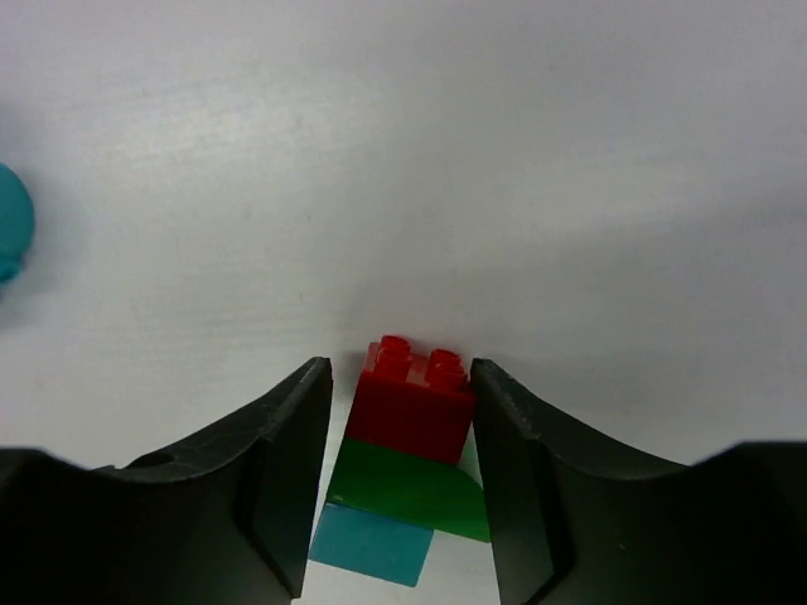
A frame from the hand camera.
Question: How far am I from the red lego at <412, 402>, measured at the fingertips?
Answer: 16 mm

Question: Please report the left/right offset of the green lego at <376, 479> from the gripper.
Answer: Left by 6 mm

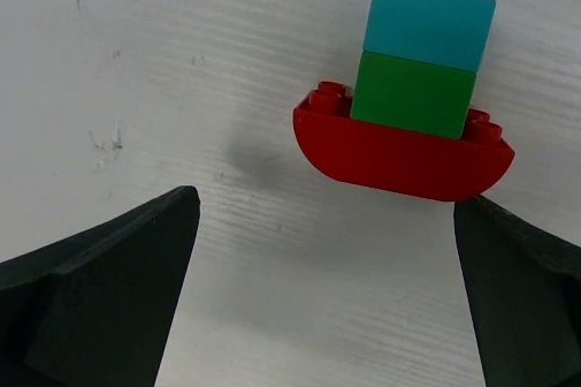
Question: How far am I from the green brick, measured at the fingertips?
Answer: 47 mm

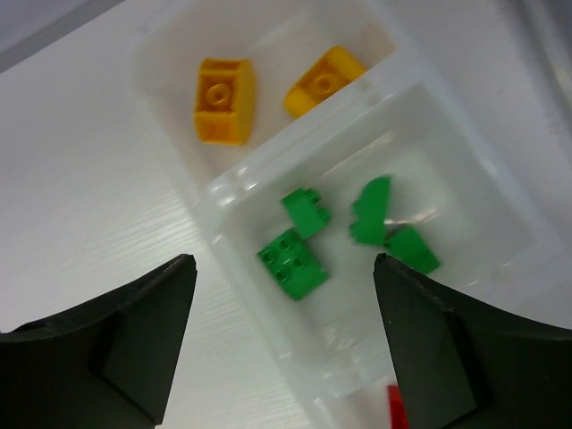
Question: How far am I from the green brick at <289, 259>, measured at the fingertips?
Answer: 101 mm

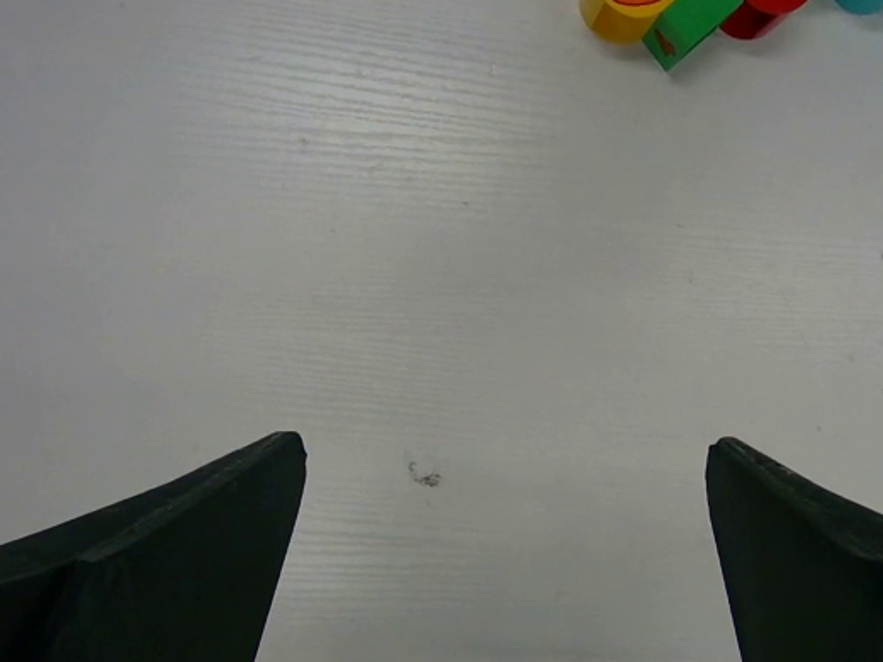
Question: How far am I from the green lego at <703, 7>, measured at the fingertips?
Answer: 225 mm

